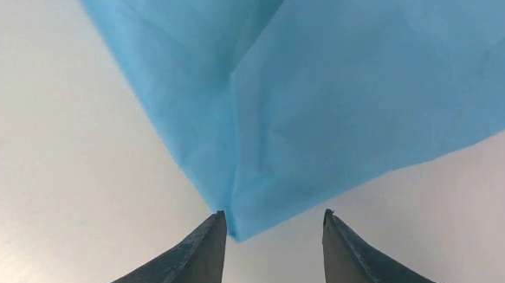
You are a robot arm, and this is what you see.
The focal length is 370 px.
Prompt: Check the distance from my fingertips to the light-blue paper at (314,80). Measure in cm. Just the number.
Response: 10.8

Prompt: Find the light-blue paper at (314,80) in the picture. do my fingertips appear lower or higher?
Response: lower

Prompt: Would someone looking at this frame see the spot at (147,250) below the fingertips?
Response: yes

